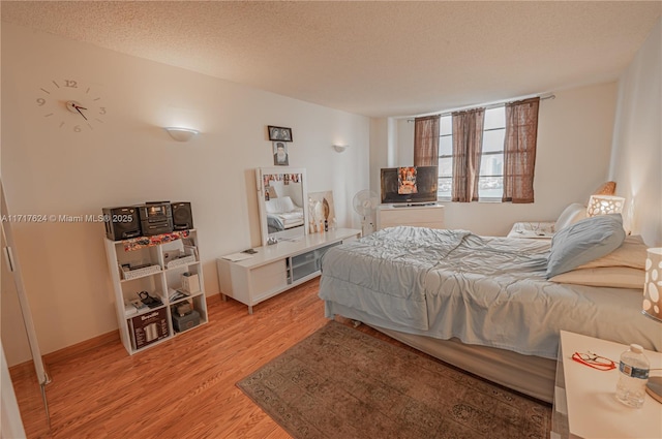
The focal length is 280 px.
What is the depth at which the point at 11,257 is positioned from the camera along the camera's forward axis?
1.62 m

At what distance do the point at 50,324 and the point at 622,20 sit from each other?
5.05m

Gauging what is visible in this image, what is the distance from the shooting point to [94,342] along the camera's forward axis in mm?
2439

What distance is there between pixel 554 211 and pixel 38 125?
6180 mm

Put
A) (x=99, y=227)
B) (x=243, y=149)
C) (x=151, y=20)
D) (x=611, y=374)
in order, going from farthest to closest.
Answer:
(x=243, y=149) > (x=99, y=227) > (x=151, y=20) > (x=611, y=374)

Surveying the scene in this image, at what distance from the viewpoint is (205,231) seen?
3.13m

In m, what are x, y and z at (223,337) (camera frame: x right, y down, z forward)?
(-1.00, 1.10, 2.59)

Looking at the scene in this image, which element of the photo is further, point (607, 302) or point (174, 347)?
point (174, 347)

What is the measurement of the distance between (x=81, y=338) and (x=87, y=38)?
8.05 feet

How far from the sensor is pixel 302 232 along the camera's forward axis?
421cm

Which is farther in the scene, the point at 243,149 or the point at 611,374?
the point at 243,149

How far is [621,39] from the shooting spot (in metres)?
2.46

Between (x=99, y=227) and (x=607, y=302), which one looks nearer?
(x=607, y=302)

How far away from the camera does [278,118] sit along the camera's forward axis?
3.79 m

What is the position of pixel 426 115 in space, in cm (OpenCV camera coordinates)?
(180, -196, 524)

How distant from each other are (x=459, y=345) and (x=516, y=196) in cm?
362

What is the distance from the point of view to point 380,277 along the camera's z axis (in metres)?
2.27

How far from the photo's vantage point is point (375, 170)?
585 cm

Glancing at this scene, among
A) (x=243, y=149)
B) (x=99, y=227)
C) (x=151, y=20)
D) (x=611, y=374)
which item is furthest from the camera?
(x=243, y=149)

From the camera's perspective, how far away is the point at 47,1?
1.73 metres

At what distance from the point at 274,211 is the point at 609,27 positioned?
3.68 m

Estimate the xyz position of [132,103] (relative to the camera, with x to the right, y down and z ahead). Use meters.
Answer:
(-1.80, -1.05, 2.53)

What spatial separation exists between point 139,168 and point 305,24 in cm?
195
